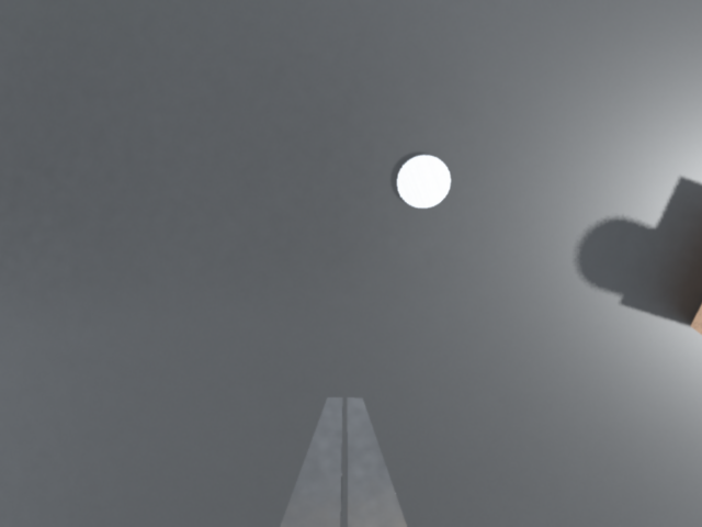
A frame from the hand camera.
[INFO] L/R of the coin w.r.t. gripper: right
[INFO] point (202, 223) left/right of gripper: left
[INFO] the coin ahead of fingertips along the gripper's axis (mm): 94
[INFO] Camera frame vertical offset sign from the gripper axis for point (202, 223): up
[INFO] measured fingertip distance to point (444, 499) (mm): 139
